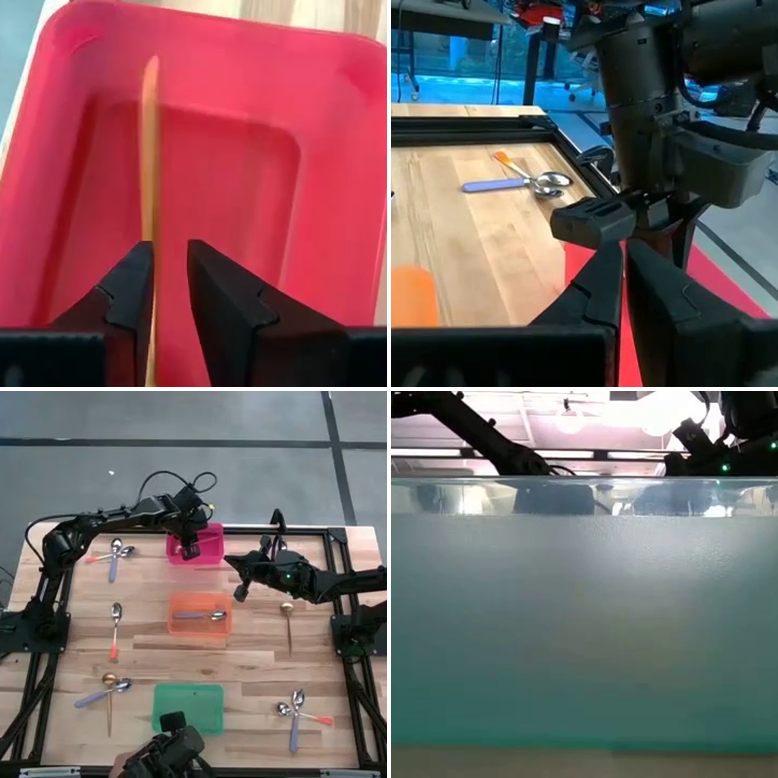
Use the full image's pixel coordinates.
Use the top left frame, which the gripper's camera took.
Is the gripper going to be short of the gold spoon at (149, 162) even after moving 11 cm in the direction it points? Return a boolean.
False

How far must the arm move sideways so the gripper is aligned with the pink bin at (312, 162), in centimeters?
Right by 6.7 cm

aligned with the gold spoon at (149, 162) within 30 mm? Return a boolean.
True

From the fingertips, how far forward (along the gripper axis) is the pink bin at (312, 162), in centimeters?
Approx. 5.8 cm

